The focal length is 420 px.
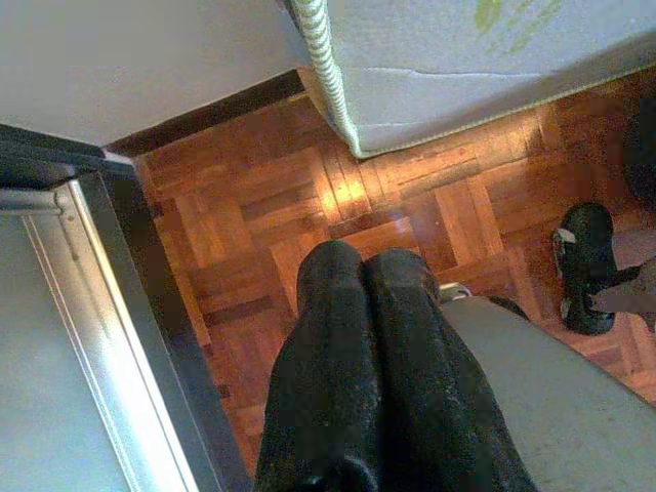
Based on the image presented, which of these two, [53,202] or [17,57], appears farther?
[53,202]

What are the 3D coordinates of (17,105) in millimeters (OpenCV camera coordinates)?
(-312, -140, 419)

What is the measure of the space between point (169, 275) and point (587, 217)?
2.161ft

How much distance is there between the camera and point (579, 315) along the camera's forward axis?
625 mm

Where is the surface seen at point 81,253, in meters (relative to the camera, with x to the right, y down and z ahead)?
(-0.359, 0.012, 0.605)

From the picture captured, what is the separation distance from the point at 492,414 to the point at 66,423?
611 mm

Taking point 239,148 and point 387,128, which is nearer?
point 387,128

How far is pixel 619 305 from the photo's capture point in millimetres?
542

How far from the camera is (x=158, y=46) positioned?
38.9 cm

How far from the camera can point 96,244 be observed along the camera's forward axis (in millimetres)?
604

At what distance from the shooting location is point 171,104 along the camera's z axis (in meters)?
0.544

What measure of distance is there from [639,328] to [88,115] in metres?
0.828

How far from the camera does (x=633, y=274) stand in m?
0.522

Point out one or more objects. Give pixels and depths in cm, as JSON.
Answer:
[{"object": "dark-framed panel", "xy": [92, 338], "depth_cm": 58.6}, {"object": "black shoe", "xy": [587, 267], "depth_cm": 60.6}]

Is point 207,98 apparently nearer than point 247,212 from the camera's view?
Yes

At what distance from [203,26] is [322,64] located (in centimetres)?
24.6

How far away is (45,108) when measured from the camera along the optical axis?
44.1 centimetres

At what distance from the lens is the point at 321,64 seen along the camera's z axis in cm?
19.4
